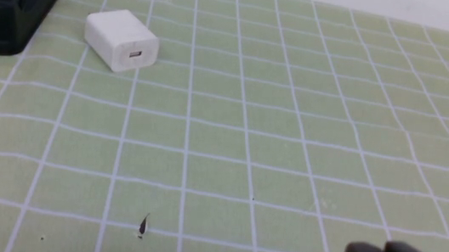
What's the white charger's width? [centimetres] 6.7 centimetres
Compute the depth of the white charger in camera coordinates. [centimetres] 45.4 centimetres
